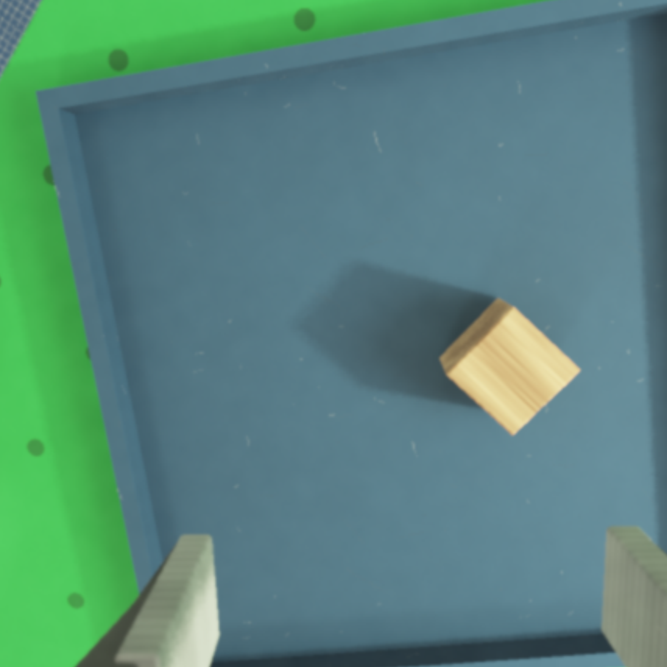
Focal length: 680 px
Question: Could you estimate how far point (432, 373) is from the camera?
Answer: 28.5 centimeters.

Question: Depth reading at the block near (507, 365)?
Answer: 24.8 centimeters.

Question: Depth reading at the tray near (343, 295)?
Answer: 28.3 centimeters.

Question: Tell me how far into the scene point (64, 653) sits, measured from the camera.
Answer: 32.3 centimeters.

